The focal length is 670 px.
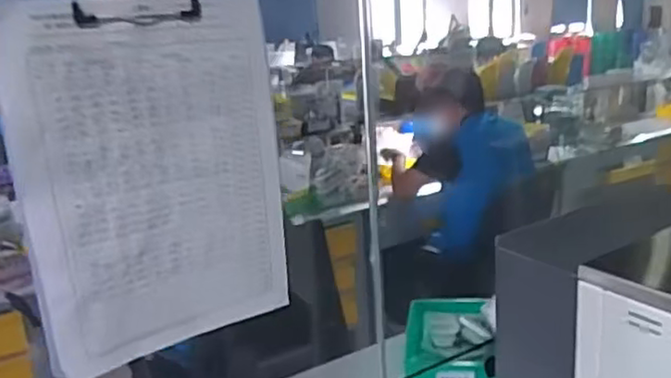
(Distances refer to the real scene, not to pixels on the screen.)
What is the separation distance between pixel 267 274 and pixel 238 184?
0.314 feet

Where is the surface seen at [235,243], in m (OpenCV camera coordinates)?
(-0.091, 0.050, 0.632)

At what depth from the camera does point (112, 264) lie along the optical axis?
22.38 inches

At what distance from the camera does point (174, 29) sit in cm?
56.4

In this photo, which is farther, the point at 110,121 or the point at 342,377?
the point at 342,377

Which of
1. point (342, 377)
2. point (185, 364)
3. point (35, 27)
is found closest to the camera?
point (35, 27)

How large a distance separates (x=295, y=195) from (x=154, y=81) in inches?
88.29

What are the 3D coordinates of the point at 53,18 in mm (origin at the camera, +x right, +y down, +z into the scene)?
(-205, -124, 517)

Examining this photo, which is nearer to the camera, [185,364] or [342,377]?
[342,377]

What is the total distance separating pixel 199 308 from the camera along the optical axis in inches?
24.53

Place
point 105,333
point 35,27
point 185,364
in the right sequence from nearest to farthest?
point 35,27
point 105,333
point 185,364

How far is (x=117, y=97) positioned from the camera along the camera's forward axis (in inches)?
21.54

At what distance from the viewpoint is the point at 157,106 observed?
56.8 cm

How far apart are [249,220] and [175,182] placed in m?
0.08

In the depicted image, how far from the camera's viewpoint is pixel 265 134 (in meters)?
0.62

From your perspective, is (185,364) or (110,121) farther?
(185,364)

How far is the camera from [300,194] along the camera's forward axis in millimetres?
2804

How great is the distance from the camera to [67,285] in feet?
1.80

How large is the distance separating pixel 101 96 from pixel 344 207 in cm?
222.6

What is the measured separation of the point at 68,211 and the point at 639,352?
1.513 ft

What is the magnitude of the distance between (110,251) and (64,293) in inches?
1.82

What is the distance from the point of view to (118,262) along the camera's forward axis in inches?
22.47

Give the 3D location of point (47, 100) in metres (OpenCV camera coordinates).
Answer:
(-0.212, -0.065, 0.523)
